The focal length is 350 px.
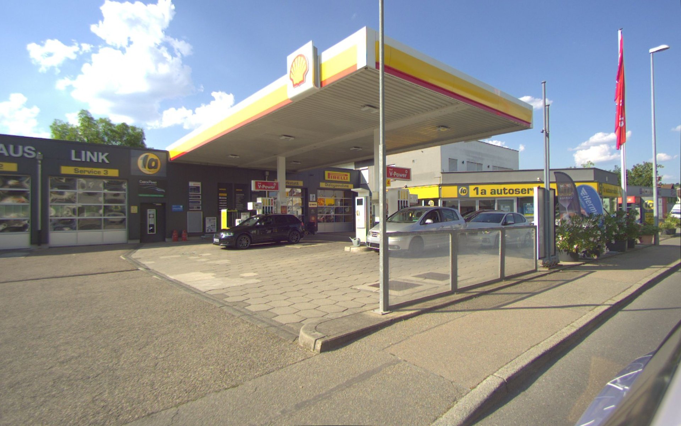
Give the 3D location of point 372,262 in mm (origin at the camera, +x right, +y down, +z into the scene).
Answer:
(1020, 1436, 9762)

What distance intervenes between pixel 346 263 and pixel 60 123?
34.9 meters

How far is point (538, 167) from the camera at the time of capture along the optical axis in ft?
75.8

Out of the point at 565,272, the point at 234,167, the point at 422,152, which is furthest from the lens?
the point at 422,152

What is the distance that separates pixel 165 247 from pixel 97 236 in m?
5.44

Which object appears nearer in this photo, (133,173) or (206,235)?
(133,173)

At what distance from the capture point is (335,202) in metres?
32.4

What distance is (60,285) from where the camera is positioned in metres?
7.59

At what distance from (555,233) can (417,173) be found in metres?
17.2

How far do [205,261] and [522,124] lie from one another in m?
12.9

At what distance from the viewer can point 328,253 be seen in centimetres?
1171

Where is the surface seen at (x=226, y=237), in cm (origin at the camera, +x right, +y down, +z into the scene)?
(-455, 114, 1467)

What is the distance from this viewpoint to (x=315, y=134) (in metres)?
15.3

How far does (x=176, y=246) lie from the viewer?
1621 cm

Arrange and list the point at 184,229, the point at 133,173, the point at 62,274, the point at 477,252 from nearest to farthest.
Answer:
the point at 62,274, the point at 477,252, the point at 133,173, the point at 184,229

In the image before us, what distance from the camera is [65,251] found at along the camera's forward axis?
15101 millimetres

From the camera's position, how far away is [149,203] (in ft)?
66.1

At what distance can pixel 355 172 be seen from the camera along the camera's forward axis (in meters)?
29.9

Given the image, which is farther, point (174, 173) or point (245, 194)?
point (245, 194)

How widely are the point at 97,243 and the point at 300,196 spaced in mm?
13926

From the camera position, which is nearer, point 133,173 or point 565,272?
point 565,272

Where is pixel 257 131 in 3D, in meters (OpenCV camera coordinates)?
(-3.28, -3.12, 14.73)

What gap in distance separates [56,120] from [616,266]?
41435 mm
